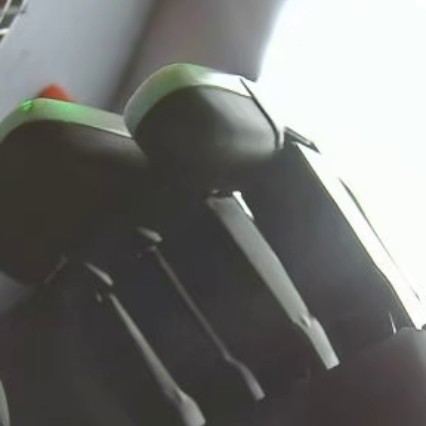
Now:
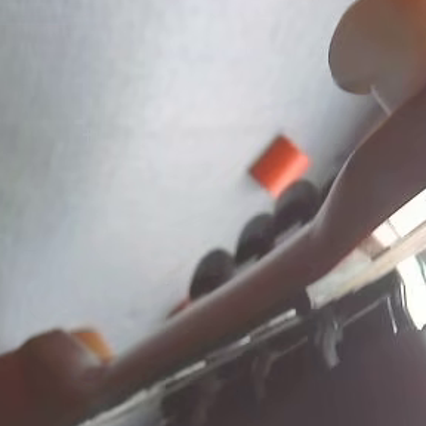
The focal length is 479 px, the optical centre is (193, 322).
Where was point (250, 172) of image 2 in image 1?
out of view
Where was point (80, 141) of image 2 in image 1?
out of view
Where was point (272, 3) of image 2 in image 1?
out of view
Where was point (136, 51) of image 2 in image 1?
out of view
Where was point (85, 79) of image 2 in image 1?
out of view
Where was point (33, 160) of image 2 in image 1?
out of view
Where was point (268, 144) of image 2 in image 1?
out of view
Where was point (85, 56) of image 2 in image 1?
out of view
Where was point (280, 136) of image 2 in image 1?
out of view
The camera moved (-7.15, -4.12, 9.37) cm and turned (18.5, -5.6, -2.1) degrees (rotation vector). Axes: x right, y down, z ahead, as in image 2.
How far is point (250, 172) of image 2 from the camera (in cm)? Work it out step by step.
Match in image 1: out of view, so can't triangulate
Estimated depth ≈ 27.5 cm
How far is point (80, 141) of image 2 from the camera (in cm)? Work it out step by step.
Match in image 1: out of view, so can't triangulate
Estimated depth ≈ 17.7 cm
